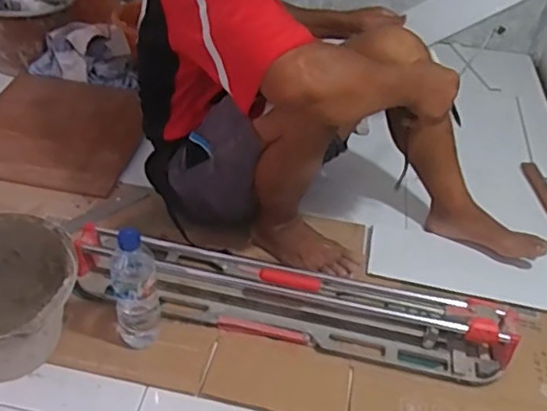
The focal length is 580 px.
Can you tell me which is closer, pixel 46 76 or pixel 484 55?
pixel 46 76

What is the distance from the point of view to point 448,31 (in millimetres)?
1217

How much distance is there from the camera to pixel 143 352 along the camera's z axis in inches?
37.22

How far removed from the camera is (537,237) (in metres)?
1.125

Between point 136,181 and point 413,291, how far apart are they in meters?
0.633

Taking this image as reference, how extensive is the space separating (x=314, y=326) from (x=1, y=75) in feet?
3.697

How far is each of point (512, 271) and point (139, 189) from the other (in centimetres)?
77.8

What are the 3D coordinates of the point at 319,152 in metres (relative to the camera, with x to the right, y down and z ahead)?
(0.071, -0.081, 0.901)

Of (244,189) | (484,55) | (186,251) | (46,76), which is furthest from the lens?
(484,55)

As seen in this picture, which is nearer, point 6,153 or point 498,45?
point 6,153

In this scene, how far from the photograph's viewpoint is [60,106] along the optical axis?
4.767 feet

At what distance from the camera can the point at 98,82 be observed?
1.505 metres

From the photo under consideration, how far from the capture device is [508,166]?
137.7cm

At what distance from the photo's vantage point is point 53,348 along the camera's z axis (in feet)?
3.047

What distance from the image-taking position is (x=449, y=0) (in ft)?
4.017

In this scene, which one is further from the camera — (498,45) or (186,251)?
(498,45)

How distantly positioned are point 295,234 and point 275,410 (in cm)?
33.3

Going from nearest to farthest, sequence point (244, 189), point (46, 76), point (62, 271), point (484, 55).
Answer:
point (62, 271) < point (244, 189) < point (46, 76) < point (484, 55)

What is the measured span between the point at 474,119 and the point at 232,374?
0.994 metres

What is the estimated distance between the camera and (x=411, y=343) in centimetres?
97.0

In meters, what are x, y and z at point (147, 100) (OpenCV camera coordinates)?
(-0.235, -0.195, 1.075)

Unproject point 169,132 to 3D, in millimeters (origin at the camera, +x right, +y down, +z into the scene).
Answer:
(-184, -129, 1026)

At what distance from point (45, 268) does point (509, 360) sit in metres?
0.759
